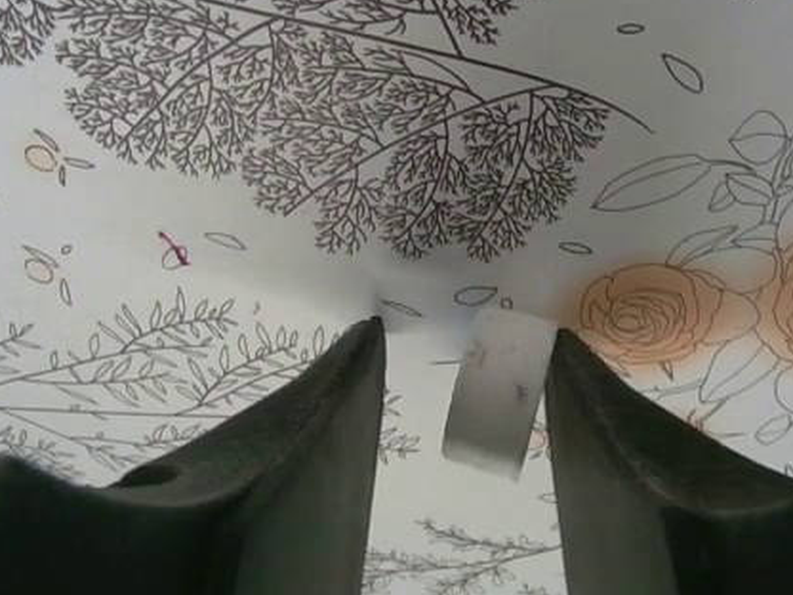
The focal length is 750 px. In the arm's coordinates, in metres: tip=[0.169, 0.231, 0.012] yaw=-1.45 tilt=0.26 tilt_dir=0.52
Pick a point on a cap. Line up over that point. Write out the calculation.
Cap: at (496, 393)
Where the gripper would land: (462, 341)
Offset right in the picture ≈ 0.008 m
Offset up in the picture ≈ 0.005 m, after correcting for the viewing angle (in raw pixels, the point is below the landing spot)
Picture right, in the arm's axes = (cos(yaw), sin(yaw)) = (cos(-1.45), sin(-1.45)) = (0.121, -0.993)
Picture up, in the arm's axes = (-sin(yaw), cos(yaw)) = (0.993, 0.121)
Move = offset right * picture right + offset up * picture up = 0.008 * (0.121, -0.993) + 0.005 * (0.993, 0.121) = (0.006, -0.007) m
Goal = tip + move = (0.169, 0.231) + (0.006, -0.007) = (0.175, 0.224) m
Distance to move = sqrt(0.006^2 + (-0.007)^2) = 0.009 m
Lined up before the move (within 0.02 m)? 0.009 < 0.02, so yes
